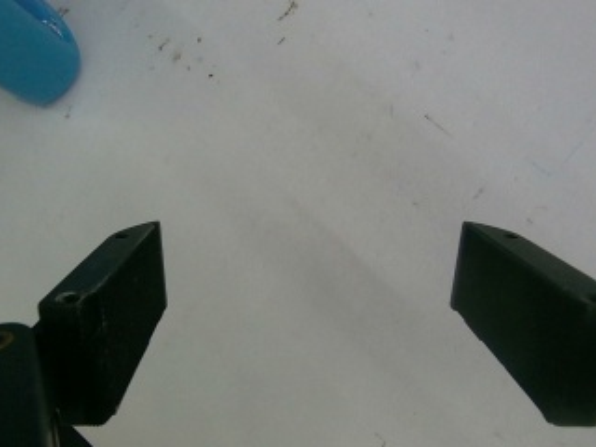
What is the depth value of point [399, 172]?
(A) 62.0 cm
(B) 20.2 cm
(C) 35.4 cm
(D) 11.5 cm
(B)
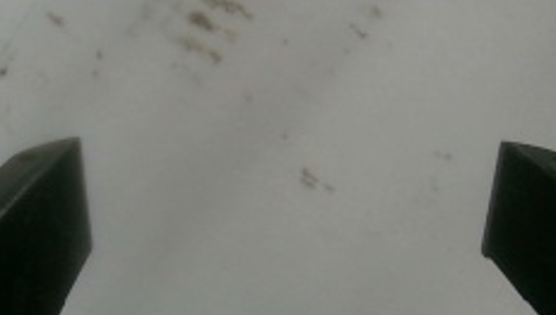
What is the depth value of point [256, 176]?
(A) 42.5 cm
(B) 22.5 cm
(B)
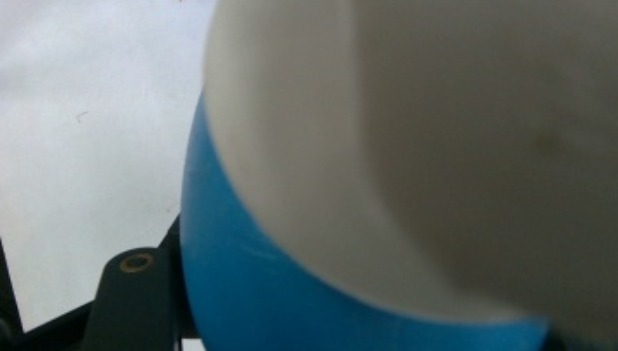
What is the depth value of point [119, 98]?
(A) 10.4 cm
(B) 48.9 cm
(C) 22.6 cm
(C)
